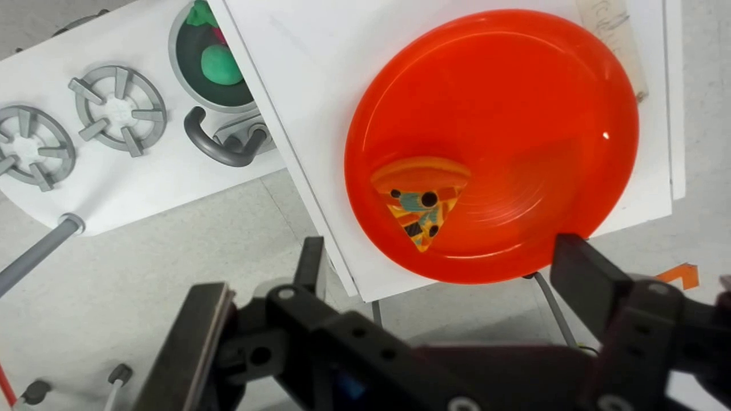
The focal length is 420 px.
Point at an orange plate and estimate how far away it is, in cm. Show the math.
Location: (501, 96)
Endpoints: (366, 233), (615, 58)
Apparent size = √((615 - 366)² + (233 - 58)²) = 304 px
Physical size ≈ 18.2 cm
Depth = focal length × physical size / apparent size = 420 × 18.2 / 304 = 25.1 cm
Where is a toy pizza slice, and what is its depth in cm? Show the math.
Location: (420, 183)
Endpoints: (393, 216), (463, 165)
Apparent size = √((463 - 393)² + (216 - 165)²) = 87 px
Physical size ≈ 5.7 cm
Depth = focal length × physical size / apparent size = 420 × 5.7 / 87 = 27.5 cm
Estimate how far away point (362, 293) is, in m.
0.34
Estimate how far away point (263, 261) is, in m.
1.35
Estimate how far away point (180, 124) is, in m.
0.68
